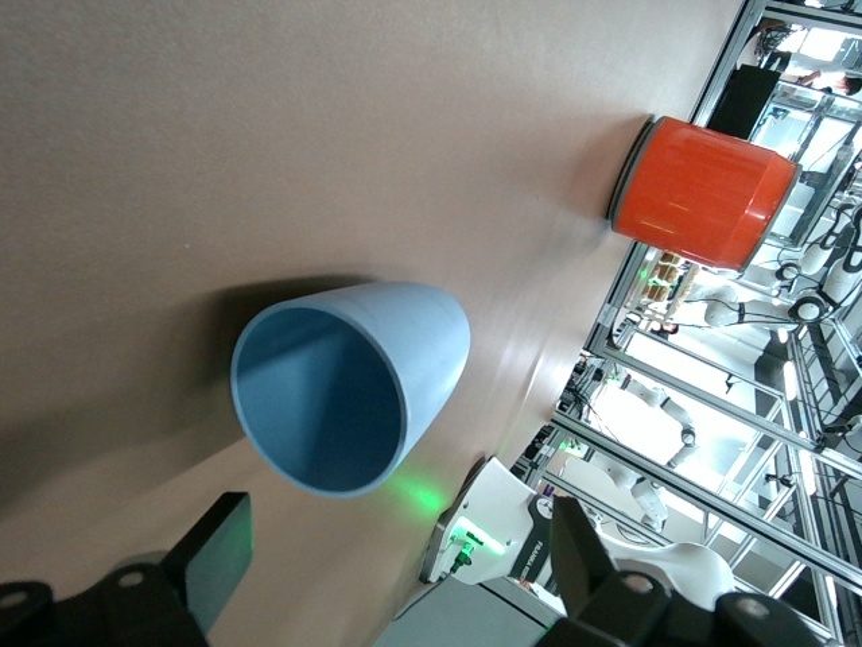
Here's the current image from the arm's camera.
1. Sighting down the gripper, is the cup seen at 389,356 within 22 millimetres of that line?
no
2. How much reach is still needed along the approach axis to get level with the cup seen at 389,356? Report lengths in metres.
0.025 metres
